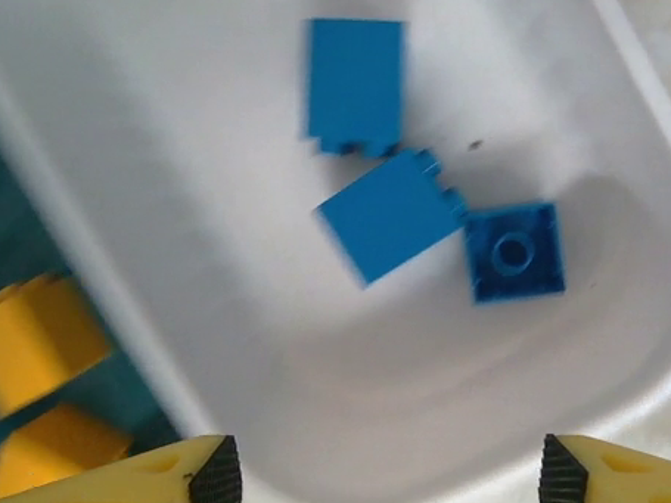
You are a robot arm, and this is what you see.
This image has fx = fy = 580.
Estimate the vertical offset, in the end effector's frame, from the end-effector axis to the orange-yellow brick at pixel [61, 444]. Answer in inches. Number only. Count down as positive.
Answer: 4.2
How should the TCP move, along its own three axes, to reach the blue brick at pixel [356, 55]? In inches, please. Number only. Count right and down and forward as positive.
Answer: [-0.4, -1.8, 5.0]
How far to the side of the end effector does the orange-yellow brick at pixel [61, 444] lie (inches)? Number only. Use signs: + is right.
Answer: -5.4
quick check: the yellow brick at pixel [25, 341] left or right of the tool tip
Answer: left
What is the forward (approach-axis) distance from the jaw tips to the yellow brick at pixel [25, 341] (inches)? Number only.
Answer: 4.6
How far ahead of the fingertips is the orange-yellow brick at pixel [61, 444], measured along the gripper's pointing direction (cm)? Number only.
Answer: 11.1
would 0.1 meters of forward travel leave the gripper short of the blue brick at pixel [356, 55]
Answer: Yep.
